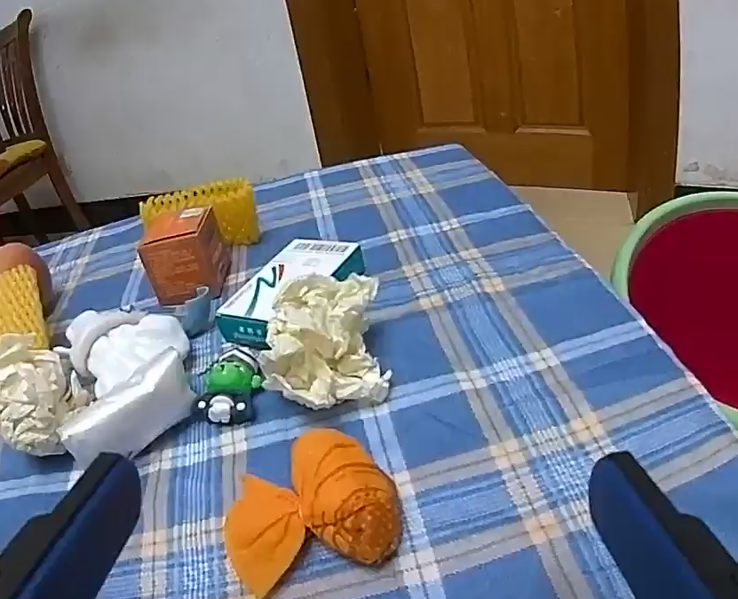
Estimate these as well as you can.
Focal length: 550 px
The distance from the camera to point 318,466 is 19.6 cm.
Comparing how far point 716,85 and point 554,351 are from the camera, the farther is point 716,85.
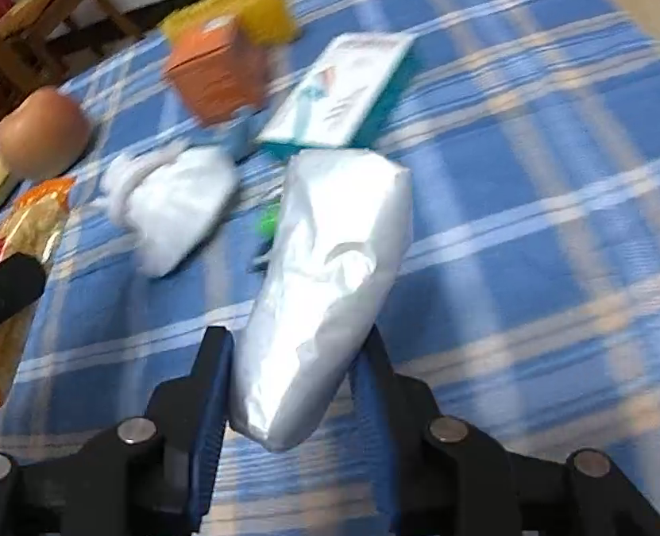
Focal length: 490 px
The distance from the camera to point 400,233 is 11.2 cm.
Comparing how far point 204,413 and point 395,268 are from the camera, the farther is point 395,268.
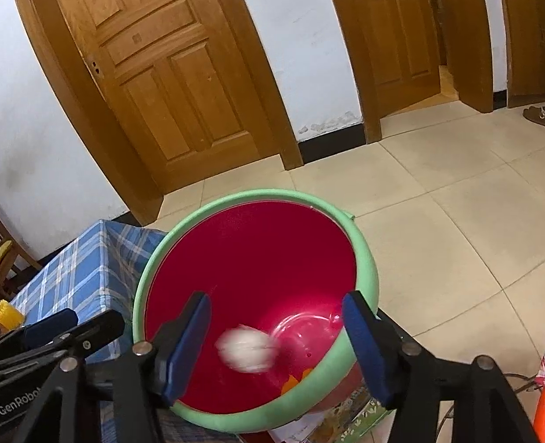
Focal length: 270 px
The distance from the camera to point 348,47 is 98.6 cm.
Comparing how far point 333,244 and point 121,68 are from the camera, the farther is point 121,68.
